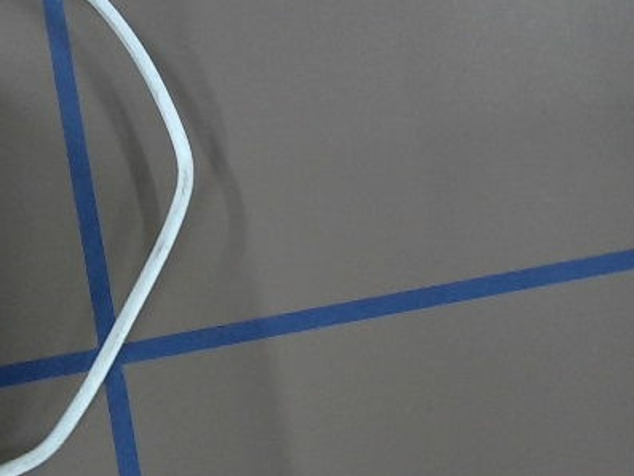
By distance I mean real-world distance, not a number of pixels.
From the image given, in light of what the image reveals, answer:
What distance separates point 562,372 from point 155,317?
20.2cm

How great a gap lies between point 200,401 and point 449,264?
0.460 feet

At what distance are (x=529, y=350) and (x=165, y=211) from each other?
19.2 centimetres

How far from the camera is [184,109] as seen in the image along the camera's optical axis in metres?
0.372

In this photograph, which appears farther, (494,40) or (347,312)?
(494,40)

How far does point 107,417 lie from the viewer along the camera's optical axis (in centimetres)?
34.2

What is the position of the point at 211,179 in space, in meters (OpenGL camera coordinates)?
(-0.052, 0.029, -0.368)

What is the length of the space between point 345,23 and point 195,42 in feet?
0.256

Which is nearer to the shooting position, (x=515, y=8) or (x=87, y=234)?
(x=87, y=234)

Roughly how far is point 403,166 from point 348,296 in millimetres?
72

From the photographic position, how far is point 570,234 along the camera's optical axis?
38.4cm

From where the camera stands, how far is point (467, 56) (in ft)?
1.294

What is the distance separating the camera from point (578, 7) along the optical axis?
1.333 ft

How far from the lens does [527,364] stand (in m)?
0.370

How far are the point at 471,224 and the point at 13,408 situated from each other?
240mm

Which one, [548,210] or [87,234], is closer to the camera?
[87,234]

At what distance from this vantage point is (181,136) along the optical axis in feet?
1.111

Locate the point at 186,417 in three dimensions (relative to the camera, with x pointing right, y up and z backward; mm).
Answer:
(-62, -86, -346)

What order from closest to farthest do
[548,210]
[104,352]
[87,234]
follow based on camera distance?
[104,352]
[87,234]
[548,210]

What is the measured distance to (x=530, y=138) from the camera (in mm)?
391

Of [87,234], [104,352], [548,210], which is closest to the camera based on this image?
[104,352]

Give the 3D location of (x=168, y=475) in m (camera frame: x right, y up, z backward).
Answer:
(-0.070, -0.112, -0.341)

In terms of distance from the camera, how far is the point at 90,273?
35.2cm
